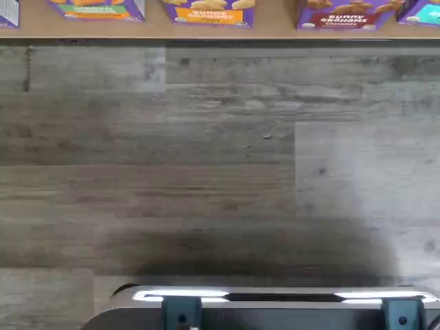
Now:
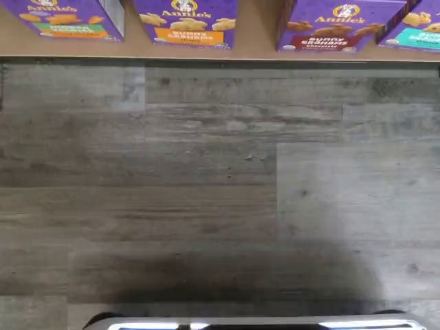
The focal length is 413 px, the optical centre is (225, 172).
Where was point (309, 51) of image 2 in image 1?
[329, 29]
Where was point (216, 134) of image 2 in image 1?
[235, 113]
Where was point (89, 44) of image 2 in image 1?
[112, 25]
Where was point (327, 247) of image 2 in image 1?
[344, 225]
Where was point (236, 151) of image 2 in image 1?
[254, 130]
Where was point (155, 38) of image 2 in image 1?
[176, 18]
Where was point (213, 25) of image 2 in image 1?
[233, 4]
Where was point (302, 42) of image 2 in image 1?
[321, 20]
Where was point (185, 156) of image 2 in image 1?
[205, 135]
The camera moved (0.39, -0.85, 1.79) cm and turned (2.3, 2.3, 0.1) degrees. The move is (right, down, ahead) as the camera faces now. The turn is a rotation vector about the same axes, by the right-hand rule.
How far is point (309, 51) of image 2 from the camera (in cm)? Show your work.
Match in image 1: (329, 29)
Lens distortion: small
With the camera's turn undone = (329, 29) rotated by (-2.3, -2.3, -0.1) degrees = (310, 48)
Parallax in y = 48 - 51 = -3 px, too small to triangulate
Estimated depth ≈ 70.8 cm
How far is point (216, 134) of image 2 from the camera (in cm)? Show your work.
Match in image 1: (235, 113)
Lens distortion: small
With the camera's turn undone = (235, 113) rotated by (-2.3, -2.3, -0.1) degrees = (218, 130)
Parallax in y = 130 - 134 = -4 px, too small to triangulate
Estimated depth ≈ 78.0 cm
